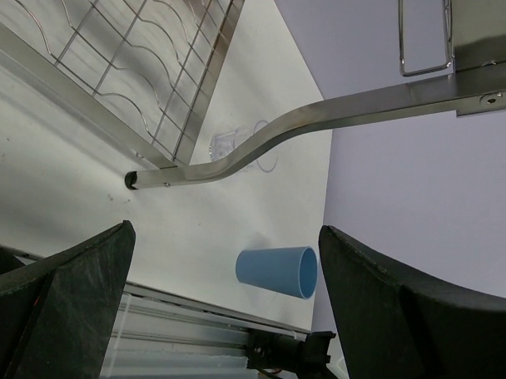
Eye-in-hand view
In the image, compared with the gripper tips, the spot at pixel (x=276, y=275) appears lower.
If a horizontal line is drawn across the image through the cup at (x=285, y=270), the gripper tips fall above it.
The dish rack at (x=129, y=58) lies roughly 348 millimeters from the fingertips.
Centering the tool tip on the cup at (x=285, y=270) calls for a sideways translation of 79 millimeters to the right.
